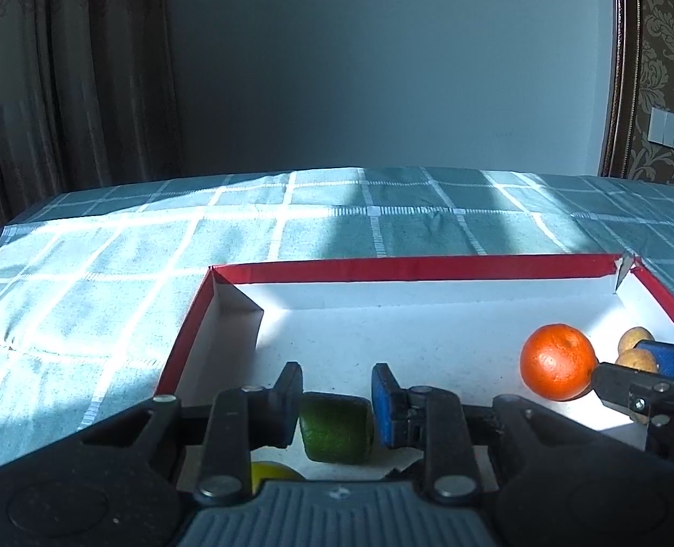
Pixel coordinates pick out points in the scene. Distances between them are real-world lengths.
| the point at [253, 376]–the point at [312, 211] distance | 22.7 centimetres |
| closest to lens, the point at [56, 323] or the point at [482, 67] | the point at [56, 323] |
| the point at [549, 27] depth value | 76.5 centimetres |
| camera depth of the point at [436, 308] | 26.4 centimetres |
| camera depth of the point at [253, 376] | 21.5 centimetres |
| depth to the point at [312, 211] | 40.7 centimetres |
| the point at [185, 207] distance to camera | 43.2 centimetres |
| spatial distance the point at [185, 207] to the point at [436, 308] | 30.9 centimetres |
